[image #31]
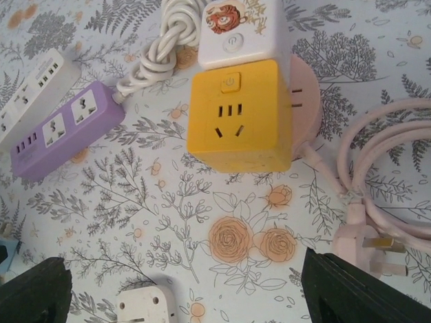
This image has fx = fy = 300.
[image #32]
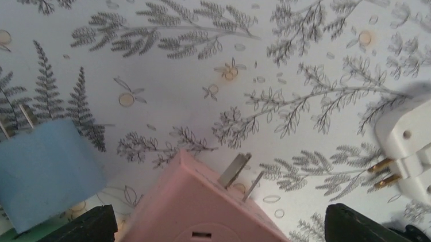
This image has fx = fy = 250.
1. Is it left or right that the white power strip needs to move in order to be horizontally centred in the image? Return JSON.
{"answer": "left"}
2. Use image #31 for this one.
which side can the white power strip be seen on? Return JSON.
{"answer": "left"}
